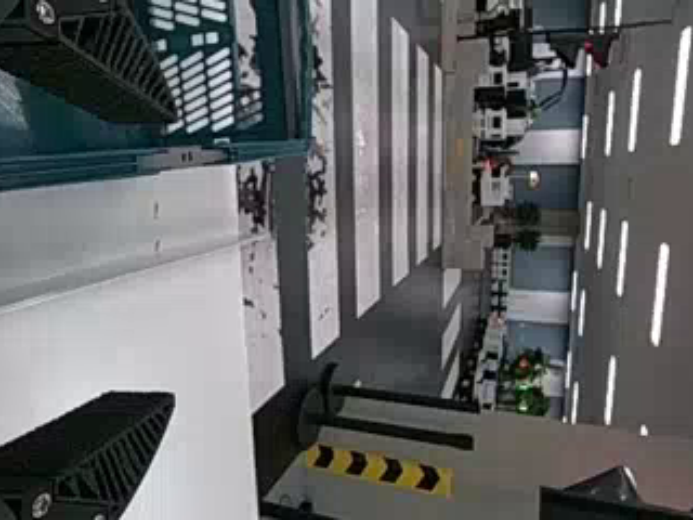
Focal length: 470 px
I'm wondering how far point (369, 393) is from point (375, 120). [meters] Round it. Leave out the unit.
2.0
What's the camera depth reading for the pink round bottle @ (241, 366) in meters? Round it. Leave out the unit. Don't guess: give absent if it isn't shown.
absent
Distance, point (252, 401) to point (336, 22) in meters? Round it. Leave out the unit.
2.1
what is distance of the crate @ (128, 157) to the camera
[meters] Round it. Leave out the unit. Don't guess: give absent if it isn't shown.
0.2
